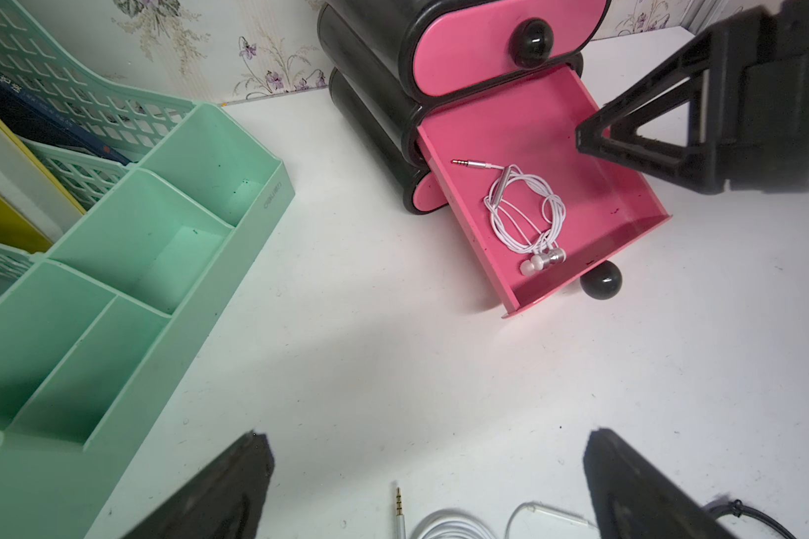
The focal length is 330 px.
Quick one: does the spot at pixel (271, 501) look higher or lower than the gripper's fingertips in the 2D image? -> The spot at pixel (271, 501) is lower in the 2D image.
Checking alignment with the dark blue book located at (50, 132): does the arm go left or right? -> Confirmed: left.
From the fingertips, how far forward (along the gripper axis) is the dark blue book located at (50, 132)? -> 24.0 cm from the fingertips.
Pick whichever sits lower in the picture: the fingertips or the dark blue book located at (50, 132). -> The fingertips are lower in the picture.
